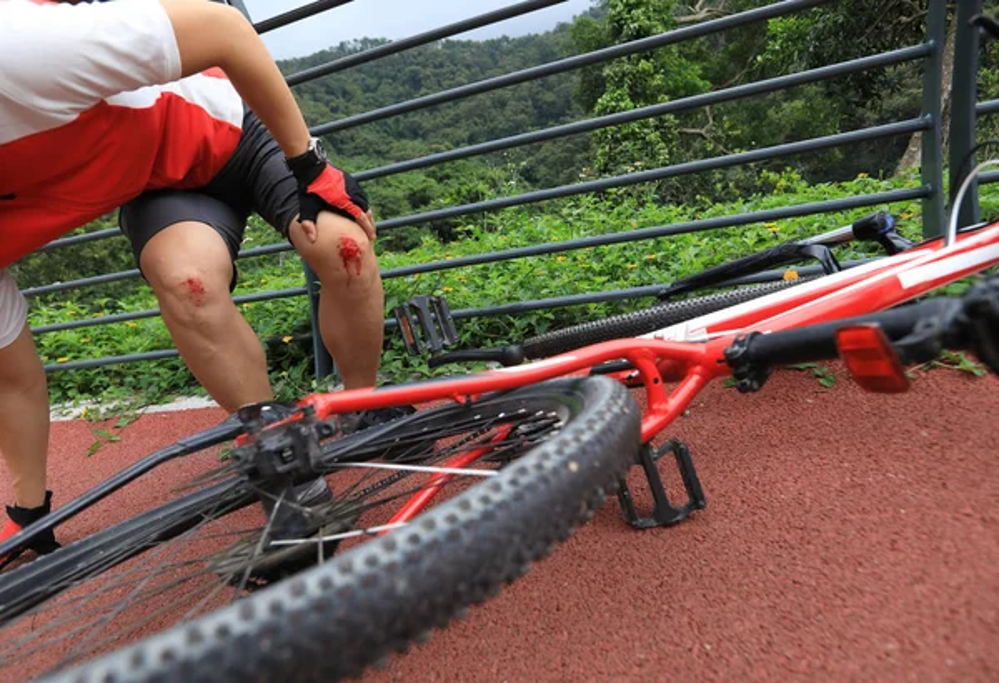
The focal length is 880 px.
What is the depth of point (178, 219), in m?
1.684
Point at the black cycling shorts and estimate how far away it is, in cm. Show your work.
Position in the image: (223, 195)
Endpoints: (124, 232), (290, 172)
Size in the image = √((290 − 124)² + (232 − 172)²) = 177 px
Actual size ≈ 36.0 cm
Depth = focal length × actual size ÷ size in the image = 880 × 36.0 ÷ 177 = 179.0 cm
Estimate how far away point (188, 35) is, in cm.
138.6
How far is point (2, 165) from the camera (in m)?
1.461
